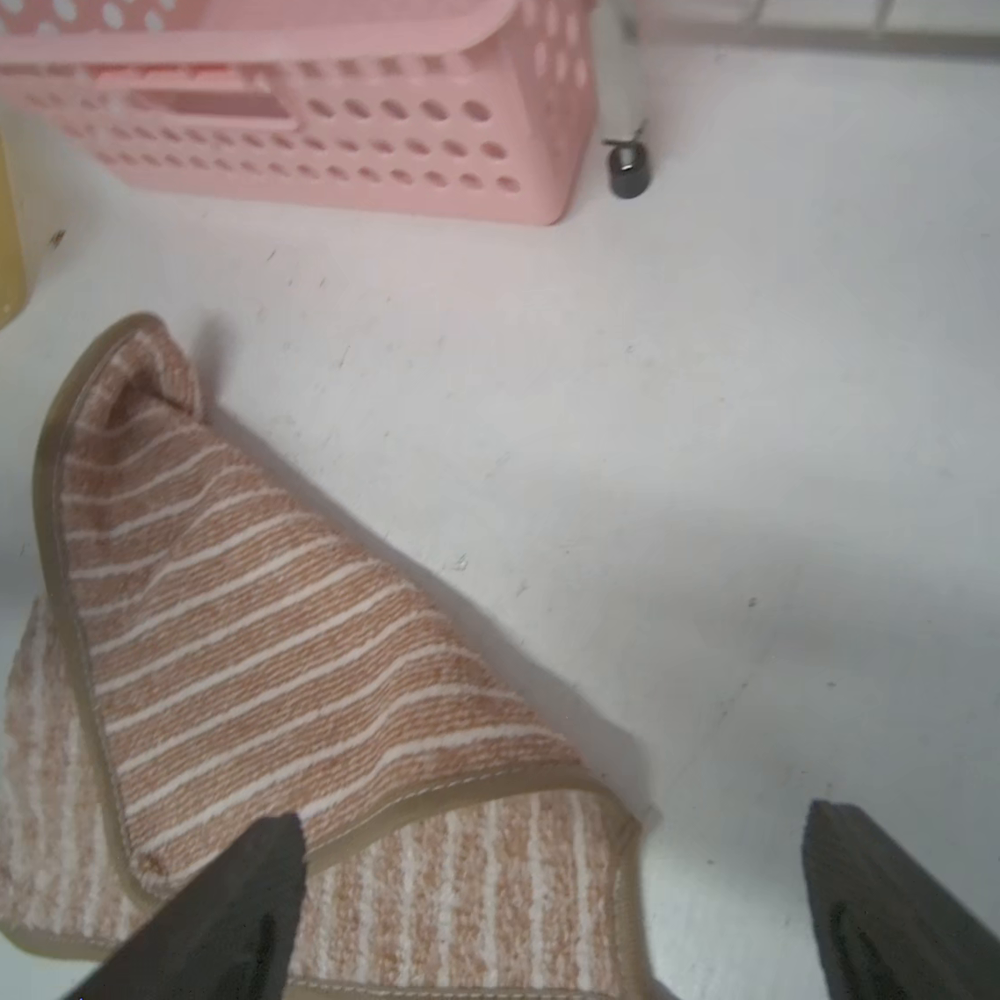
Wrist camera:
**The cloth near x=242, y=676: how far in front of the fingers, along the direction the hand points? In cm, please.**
9

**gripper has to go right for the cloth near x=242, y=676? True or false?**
false

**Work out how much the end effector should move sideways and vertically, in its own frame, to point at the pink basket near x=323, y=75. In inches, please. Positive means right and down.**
-2, -4

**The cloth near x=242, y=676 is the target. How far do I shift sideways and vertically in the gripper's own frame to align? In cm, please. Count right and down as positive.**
-8, 5

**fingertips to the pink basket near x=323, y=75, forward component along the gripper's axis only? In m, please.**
0.14

